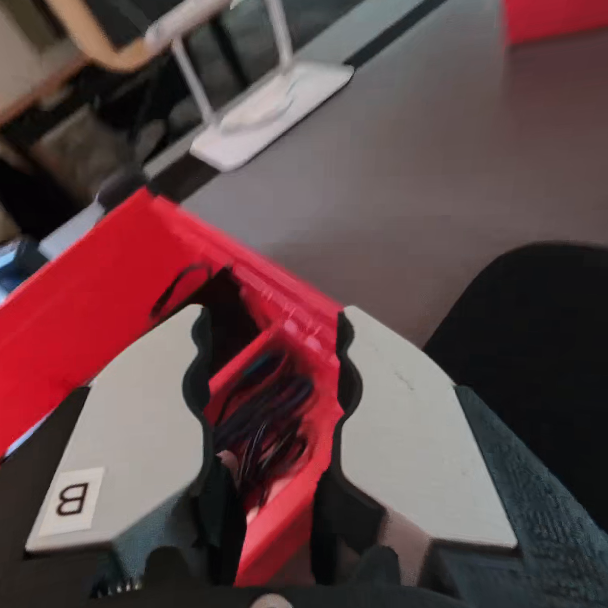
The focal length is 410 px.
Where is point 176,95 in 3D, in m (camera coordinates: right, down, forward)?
(-0.578, -0.909, 1.871)

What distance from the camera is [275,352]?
299 mm

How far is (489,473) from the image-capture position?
0.236 ft

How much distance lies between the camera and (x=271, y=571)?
211mm

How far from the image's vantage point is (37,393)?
1.133ft

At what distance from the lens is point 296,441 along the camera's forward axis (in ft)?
0.842

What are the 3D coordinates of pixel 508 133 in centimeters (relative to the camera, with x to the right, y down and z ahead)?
(18.1, -14.9, 39.8)

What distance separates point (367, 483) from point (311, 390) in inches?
8.26

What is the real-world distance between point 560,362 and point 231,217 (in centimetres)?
36.4

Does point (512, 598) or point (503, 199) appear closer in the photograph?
point (512, 598)

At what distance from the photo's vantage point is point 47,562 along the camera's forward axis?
5.3cm

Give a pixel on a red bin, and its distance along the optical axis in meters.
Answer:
[85,328], 0.370 meters

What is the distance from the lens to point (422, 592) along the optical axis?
5.0 cm

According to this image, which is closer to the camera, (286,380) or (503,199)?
(286,380)

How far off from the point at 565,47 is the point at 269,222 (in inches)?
13.37

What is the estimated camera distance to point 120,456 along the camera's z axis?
7.1 cm

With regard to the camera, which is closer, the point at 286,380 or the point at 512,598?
the point at 512,598

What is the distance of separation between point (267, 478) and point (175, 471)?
19.7 cm
